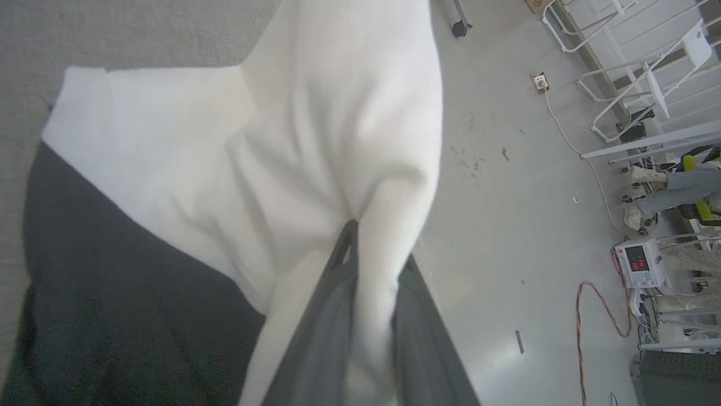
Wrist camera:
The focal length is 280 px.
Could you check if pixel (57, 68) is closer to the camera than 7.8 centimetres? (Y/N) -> N.
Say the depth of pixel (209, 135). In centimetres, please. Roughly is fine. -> 14 centimetres, roughly.
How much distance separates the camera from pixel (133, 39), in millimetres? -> About 147 millimetres.
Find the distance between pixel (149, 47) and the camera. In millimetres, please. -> Estimated at 150 millimetres.
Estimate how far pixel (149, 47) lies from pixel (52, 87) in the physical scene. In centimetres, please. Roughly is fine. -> I'd say 5 centimetres.
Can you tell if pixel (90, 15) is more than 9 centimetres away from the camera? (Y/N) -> Y.
